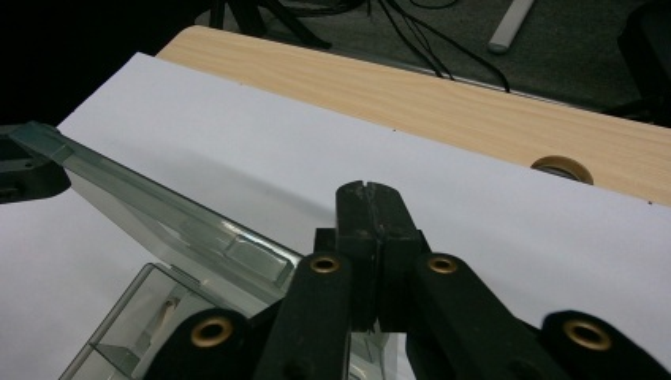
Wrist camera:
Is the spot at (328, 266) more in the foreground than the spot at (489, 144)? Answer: yes
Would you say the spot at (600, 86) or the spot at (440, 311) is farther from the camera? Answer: spot at (600, 86)
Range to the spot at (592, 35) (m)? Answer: 1.189
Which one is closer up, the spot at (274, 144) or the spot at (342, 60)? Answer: spot at (274, 144)
